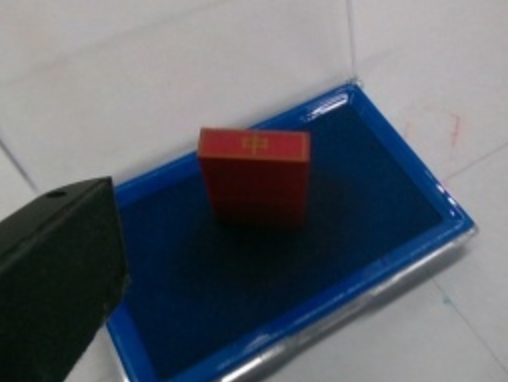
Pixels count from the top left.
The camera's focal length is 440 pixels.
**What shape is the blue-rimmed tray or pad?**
The blue-rimmed tray is rectangular.

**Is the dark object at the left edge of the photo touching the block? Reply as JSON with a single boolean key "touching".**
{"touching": false}

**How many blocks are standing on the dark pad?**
Just one

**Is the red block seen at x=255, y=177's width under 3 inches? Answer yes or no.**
yes

